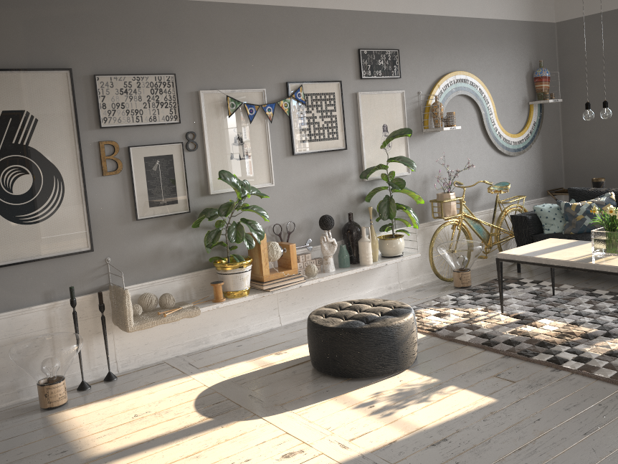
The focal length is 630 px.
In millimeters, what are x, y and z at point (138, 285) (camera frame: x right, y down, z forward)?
(-1214, 381, 4564)

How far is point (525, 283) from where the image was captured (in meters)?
5.88

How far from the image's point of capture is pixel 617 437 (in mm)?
3020

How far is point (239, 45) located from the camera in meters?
4.92

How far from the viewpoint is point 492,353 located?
4.25 metres

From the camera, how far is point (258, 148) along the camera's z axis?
200 inches

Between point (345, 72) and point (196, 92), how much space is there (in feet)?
4.87

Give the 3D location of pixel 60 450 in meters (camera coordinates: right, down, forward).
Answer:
(-1.31, 1.15, 3.43)

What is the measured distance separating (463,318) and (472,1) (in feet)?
11.3

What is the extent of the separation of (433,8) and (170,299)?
12.6 feet

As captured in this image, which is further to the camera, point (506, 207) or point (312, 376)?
point (506, 207)

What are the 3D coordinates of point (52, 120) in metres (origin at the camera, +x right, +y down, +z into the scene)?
(-1.68, -0.73, 4.14)

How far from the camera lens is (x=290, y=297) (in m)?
5.38

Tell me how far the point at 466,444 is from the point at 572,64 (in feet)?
18.4

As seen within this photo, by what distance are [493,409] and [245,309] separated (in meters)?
2.28

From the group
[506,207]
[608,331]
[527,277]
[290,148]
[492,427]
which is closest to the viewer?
[492,427]

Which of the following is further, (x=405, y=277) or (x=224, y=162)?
(x=405, y=277)

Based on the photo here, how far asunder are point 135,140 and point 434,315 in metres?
2.69

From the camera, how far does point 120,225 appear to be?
14.7 feet

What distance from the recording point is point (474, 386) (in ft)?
12.3

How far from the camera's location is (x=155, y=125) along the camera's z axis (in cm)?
457

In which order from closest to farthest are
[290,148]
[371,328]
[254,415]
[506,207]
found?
[254,415] → [371,328] → [290,148] → [506,207]

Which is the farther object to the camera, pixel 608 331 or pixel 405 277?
pixel 405 277
